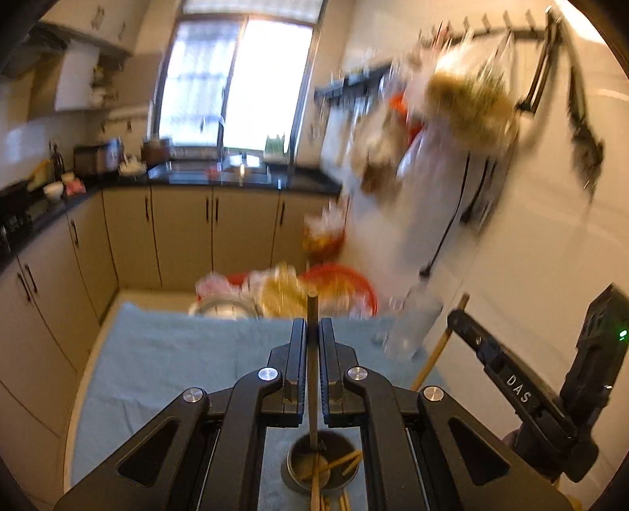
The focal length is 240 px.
<question>Checking: how far is the spot at (118, 155) from the spot at (306, 53)? I need it in inches. Return JSON.</question>
<answer>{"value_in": 59.6}</answer>
<question>Need depth of the spot at (231, 102) from the camera. I need it in inches. Return JSON.</question>
<answer>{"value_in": 58.3}</answer>
<question>Need the farther of the spot at (118, 155) and the spot at (306, 53) from the camera. Return JSON.</question>
<answer>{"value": "spot at (306, 53)"}</answer>
